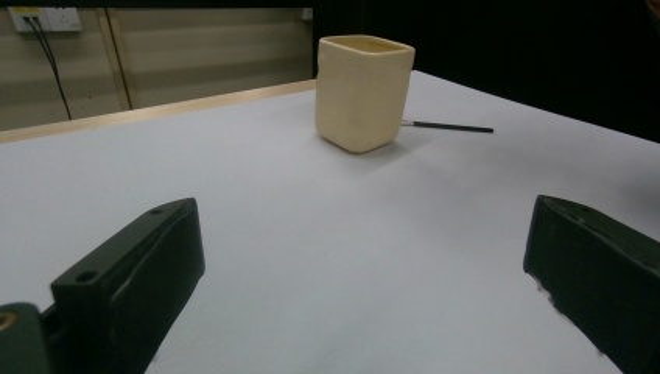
Operator: Could you tell me the width of the cup?
Robot: 9.6 centimetres
Operator: What's the distance to the cup from the camera position?
Robot: 31.5 centimetres
